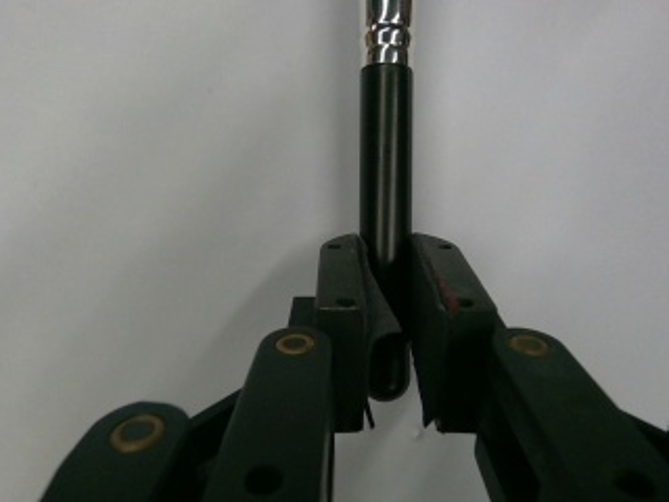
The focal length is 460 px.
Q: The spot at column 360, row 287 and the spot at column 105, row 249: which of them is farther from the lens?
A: The spot at column 105, row 249 is the farther one.
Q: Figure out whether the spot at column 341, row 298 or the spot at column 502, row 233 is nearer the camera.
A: Should be the spot at column 341, row 298.
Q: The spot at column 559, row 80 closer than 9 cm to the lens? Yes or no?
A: no
